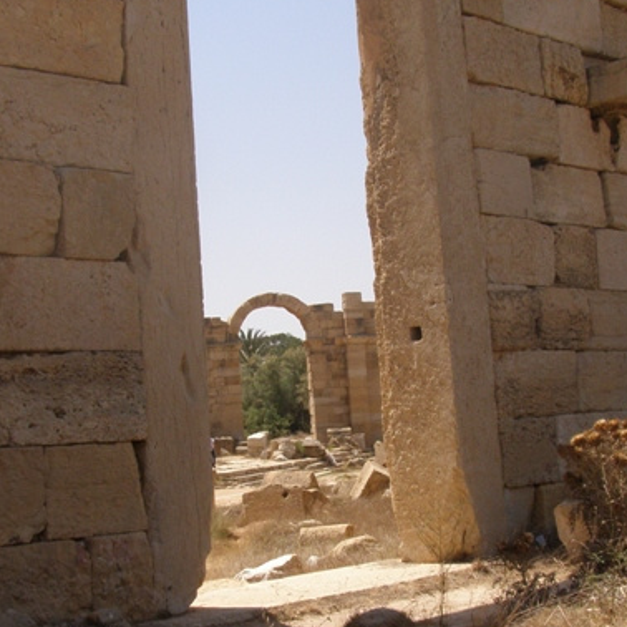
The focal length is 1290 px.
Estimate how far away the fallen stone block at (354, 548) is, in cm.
873.4
